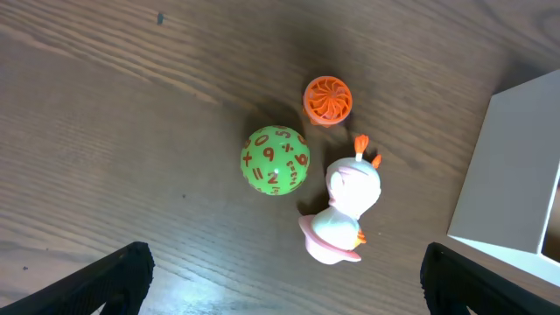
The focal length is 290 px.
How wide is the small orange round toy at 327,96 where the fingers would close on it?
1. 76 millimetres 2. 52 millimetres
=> 2
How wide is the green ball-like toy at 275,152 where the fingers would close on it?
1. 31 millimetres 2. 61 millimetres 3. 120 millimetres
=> 2
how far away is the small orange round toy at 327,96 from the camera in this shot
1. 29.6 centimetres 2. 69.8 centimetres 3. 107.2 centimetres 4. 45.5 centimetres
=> 1
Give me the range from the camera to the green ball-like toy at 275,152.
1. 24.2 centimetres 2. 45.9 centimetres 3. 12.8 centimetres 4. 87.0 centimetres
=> 1
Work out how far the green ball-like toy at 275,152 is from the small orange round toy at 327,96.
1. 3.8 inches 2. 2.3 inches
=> 1
